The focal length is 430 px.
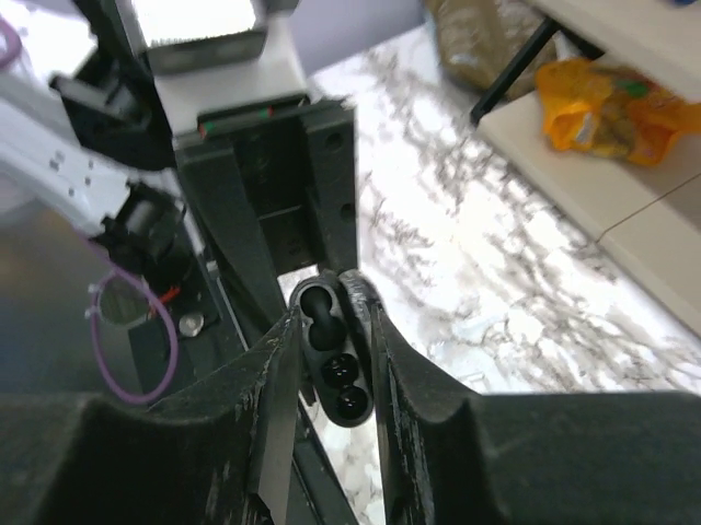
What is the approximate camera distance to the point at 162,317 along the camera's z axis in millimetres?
529

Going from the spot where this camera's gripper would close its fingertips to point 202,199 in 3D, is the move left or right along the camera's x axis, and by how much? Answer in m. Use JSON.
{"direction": "left", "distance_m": 0.053}

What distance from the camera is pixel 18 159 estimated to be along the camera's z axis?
37.0 centimetres

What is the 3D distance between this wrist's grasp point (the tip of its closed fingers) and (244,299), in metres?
0.075

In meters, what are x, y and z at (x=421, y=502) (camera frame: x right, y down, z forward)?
(0.010, 0.034, 0.060)

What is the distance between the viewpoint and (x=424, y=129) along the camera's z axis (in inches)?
25.30

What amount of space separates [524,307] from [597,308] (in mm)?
80

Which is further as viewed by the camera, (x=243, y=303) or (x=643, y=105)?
(x=643, y=105)

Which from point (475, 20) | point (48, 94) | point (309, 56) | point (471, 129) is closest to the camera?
point (48, 94)

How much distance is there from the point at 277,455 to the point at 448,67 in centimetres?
67.4

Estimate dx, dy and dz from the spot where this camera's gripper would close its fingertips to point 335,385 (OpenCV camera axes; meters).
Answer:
(-0.002, 0.033, 0.037)

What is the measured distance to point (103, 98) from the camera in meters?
0.254

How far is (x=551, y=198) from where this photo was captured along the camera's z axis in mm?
550

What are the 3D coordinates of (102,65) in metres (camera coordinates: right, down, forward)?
(-0.154, -0.123, 0.260)

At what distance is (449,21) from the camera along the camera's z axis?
0.694 meters

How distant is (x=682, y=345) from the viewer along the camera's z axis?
0.452 meters

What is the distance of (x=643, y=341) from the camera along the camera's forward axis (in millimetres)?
458

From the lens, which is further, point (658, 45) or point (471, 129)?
point (471, 129)

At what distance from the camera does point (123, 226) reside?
429mm

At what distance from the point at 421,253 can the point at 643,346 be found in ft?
0.860

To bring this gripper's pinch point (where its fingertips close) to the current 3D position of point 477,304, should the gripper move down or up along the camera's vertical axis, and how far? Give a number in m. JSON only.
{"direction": "down", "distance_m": 0.027}

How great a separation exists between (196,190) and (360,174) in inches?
18.32

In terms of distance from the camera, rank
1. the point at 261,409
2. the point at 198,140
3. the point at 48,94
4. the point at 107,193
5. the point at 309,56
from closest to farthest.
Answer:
the point at 261,409, the point at 198,140, the point at 48,94, the point at 107,193, the point at 309,56

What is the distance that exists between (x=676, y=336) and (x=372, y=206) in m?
0.379

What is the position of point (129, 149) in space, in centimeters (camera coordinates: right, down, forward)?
(-14.0, -7.2, 26.7)

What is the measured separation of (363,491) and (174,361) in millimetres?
238

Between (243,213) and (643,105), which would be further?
(643,105)
